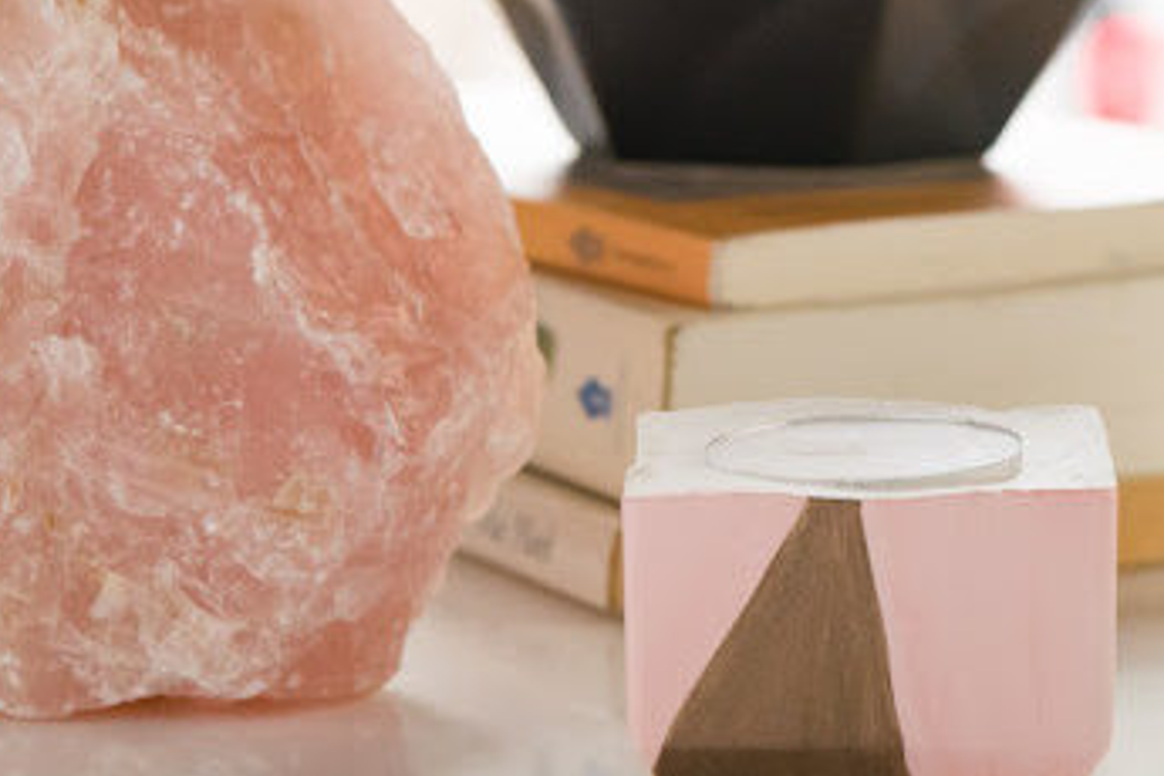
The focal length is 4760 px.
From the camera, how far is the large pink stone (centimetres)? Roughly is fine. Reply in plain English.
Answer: That's 61 centimetres.
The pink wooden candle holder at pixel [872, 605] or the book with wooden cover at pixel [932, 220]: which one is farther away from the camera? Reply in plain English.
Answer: I'd go with the book with wooden cover.
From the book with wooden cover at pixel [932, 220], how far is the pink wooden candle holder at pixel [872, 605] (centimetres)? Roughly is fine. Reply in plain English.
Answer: About 12 centimetres, straight-line.
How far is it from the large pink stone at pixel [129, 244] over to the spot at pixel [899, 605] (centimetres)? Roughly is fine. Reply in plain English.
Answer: Somewhere around 11 centimetres.
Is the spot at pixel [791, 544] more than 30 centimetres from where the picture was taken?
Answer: Yes.
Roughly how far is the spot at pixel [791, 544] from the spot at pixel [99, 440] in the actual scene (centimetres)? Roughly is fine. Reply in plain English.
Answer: About 10 centimetres apart.
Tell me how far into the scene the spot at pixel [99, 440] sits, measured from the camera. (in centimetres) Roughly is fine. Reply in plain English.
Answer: About 60 centimetres from the camera.
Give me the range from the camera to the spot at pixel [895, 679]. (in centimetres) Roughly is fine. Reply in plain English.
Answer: Roughly 58 centimetres.
